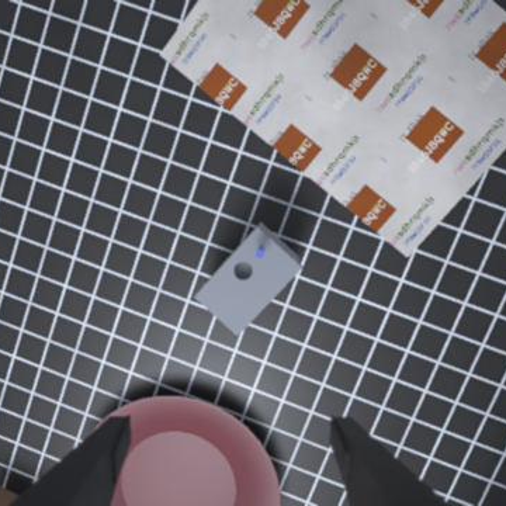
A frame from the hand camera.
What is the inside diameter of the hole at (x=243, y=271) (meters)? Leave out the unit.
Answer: 0.015
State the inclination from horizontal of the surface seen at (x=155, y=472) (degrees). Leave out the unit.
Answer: 0
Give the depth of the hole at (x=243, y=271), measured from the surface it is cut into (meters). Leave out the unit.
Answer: 0.011
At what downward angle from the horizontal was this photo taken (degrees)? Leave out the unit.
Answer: 83
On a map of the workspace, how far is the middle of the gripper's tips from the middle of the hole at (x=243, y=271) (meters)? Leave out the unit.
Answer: 0.022
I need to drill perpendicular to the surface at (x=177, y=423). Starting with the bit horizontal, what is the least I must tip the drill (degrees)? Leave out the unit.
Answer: 69
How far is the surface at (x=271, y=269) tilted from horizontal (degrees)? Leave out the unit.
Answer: 0
